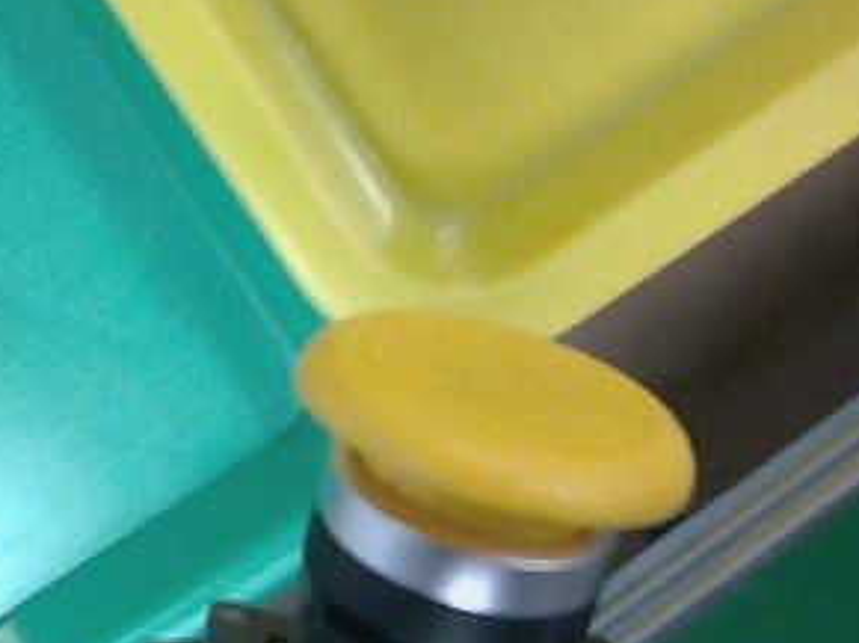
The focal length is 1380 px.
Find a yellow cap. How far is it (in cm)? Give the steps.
Location: (490, 434)
Edges: (300, 389), (690, 487)
Size in the image = sqrt((690 - 300)^2 + (487 - 389)^2) = 402 px
Physical size ≈ 4.0 cm
Depth = focal length * physical size / size in the image = 1380 * 4.0 / 402 = 13.7 cm
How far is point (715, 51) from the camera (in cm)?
27.8
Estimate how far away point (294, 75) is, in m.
0.270
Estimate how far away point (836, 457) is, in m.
0.233
